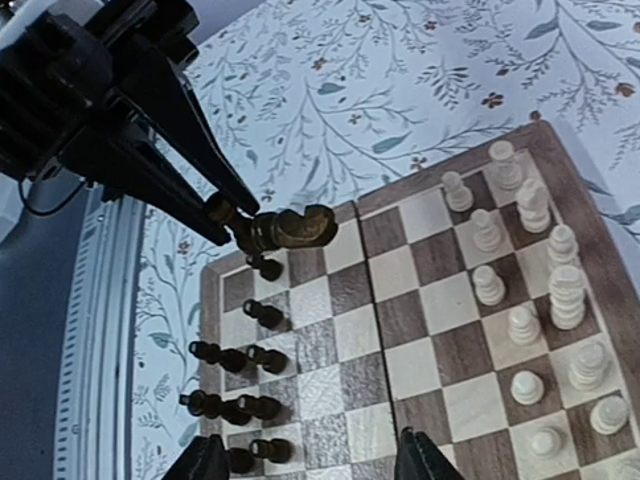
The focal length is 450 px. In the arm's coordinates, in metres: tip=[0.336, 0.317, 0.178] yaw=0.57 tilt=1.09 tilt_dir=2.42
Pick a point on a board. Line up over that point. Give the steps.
Board: pixel (393, 345)
Spot straight below the gripper: (453, 462)
Gap right in the picture ≈ -0.022 m
Gap up in the picture ≈ 0.070 m
Picture right, in the arm's axes = (cos(yaw), sin(yaw)) = (cos(0.57), sin(0.57)) = (0.842, 0.540)
Picture up, in the arm's axes = (-sin(yaw), cos(yaw)) = (-0.540, 0.842)
Move = gap right · picture right + gap up · picture up = -0.022 · (0.842, 0.540) + 0.070 · (-0.540, 0.842) = (-0.056, 0.047) m
Target = tip + move = (0.336, 0.317) + (-0.056, 0.047) = (0.280, 0.364) m
Length of the move = √((-0.056)² + 0.047²) = 0.073 m
Lined up already (within 0.02 m)? 0.073 ≥ 0.02, so no
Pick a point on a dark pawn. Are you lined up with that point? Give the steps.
Dark pawn: pixel (271, 360)
Spot straight below the gripper: (453, 462)
Gap right in the picture ≈ -0.100 m
Gap up in the picture ≈ 0.072 m
Picture right, in the arm's axes = (cos(yaw), sin(yaw)) = (cos(0.57), sin(0.57)) = (0.842, 0.540)
Picture up, in the arm's axes = (-sin(yaw), cos(yaw)) = (-0.540, 0.842)
Move = gap right · picture right + gap up · picture up = -0.100 · (0.842, 0.540) + 0.072 · (-0.540, 0.842) = (-0.123, 0.007) m
Target = tip + move = (0.336, 0.317) + (-0.123, 0.007) = (0.213, 0.324) m
Length of the move = √((-0.123)² + 0.007²) = 0.123 m
Lined up (within 0.02 m)? 0.123 ≥ 0.02, so no
